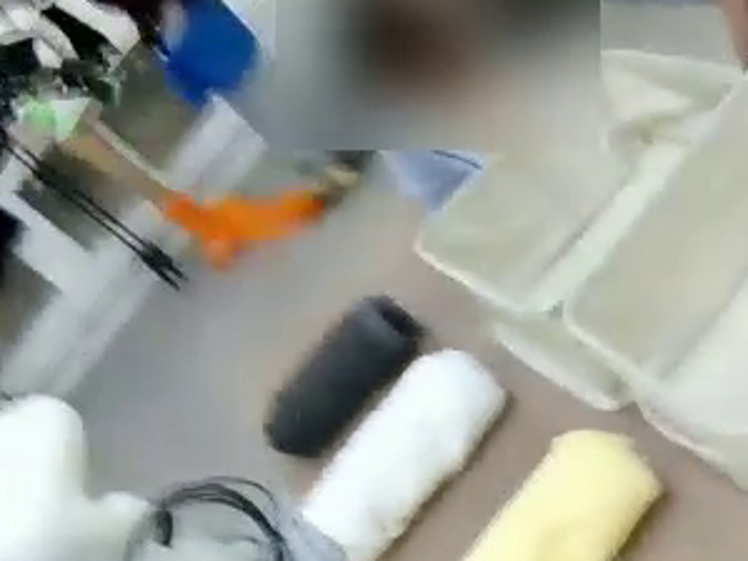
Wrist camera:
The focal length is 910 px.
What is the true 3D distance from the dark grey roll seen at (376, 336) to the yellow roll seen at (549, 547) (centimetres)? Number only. 39.1
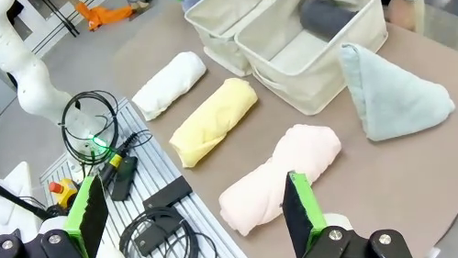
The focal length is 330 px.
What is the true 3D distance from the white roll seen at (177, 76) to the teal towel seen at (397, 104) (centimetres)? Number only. 55.1
